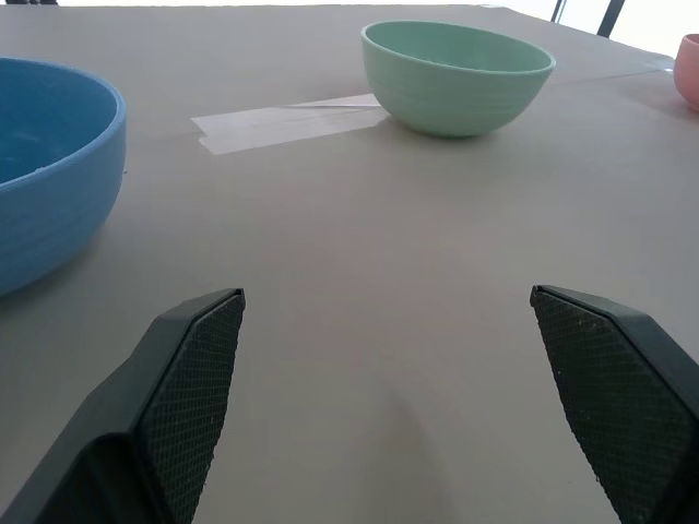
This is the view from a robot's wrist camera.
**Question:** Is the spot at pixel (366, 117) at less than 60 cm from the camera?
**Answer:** Yes

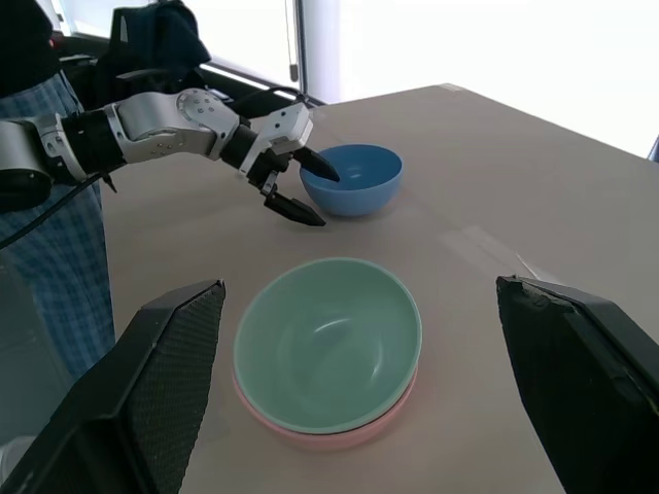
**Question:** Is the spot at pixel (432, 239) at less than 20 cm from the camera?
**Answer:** No

